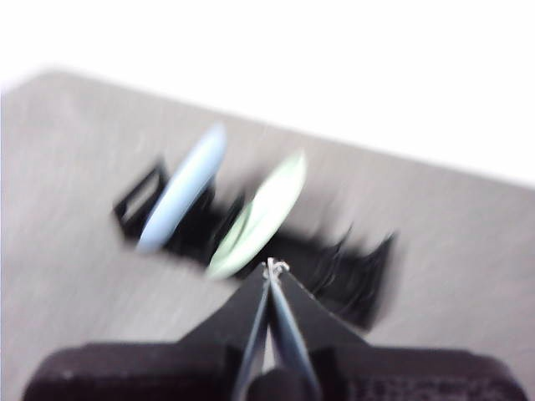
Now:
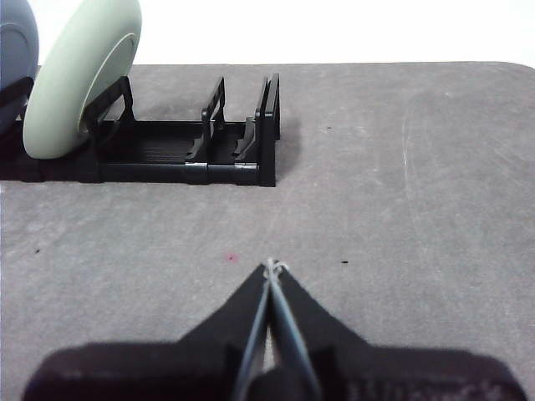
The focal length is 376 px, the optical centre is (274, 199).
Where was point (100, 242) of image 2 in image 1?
hidden
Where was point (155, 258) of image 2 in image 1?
hidden
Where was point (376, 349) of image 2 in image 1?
on the gripper
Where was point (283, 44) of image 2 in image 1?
[416, 135]
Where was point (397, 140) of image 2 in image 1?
[484, 304]
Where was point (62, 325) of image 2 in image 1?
out of view
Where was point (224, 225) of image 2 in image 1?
hidden
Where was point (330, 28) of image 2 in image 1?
[466, 135]
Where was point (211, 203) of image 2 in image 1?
hidden
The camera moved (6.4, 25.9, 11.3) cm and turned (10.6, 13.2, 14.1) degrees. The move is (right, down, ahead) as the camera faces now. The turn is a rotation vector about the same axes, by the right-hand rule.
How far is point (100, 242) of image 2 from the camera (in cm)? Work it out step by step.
Match in image 1: hidden, so can't triangulate
Depth ~ 31.4 cm
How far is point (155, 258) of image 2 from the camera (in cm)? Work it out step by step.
Match in image 1: hidden, so can't triangulate
Depth ~ 29.8 cm
